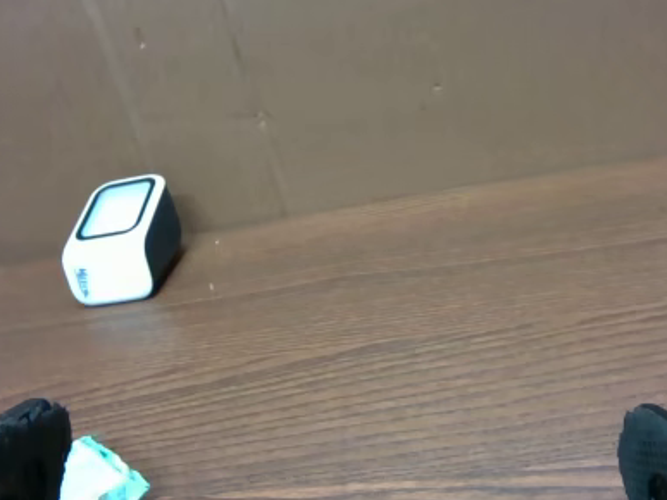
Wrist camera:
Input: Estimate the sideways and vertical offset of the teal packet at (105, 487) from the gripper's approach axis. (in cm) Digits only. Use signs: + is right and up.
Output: (-13.7, -18.5)
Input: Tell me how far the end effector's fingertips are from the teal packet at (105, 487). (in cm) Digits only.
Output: 27.2
